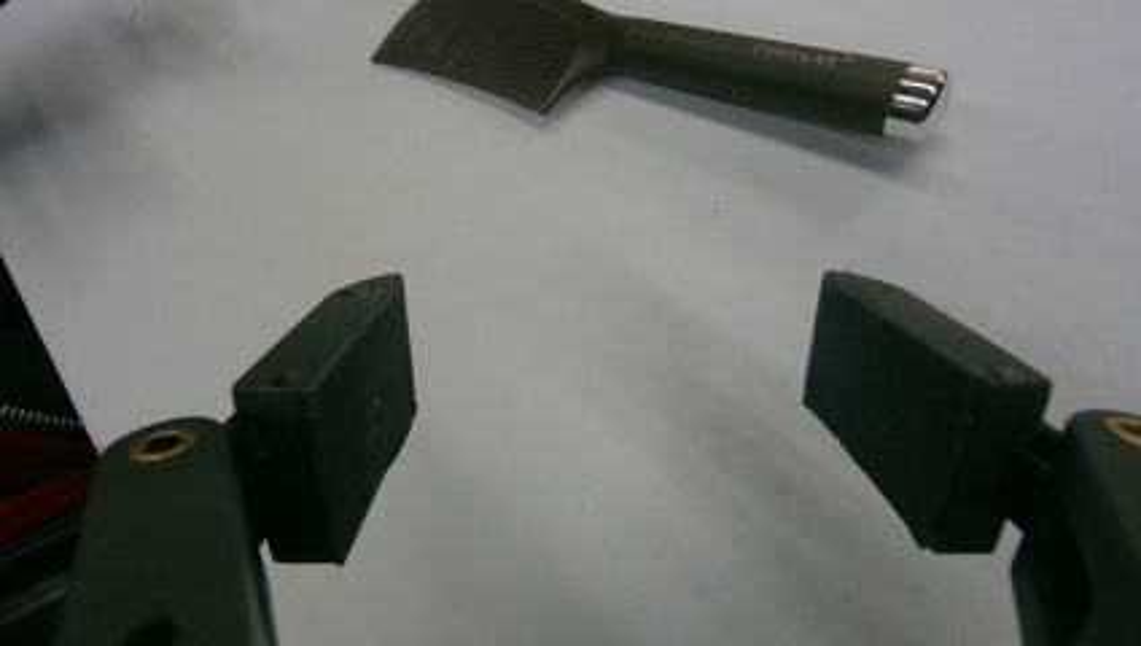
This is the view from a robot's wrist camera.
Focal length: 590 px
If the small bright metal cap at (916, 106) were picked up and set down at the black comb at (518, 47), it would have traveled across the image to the left.
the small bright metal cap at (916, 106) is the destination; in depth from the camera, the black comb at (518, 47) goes closer
